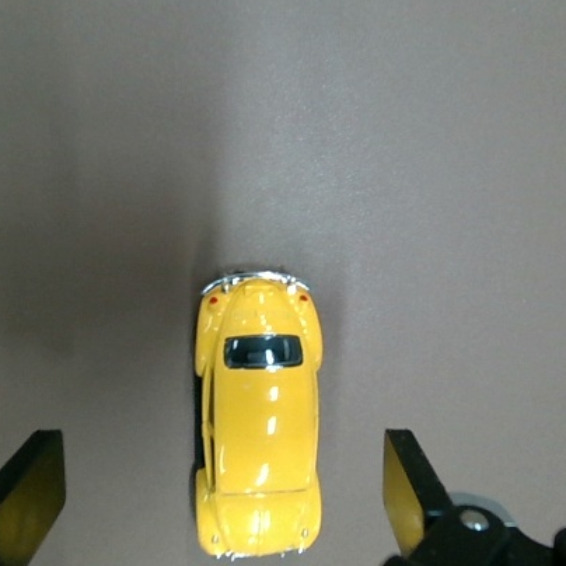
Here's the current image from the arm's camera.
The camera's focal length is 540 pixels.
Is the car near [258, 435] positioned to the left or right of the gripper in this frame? Right
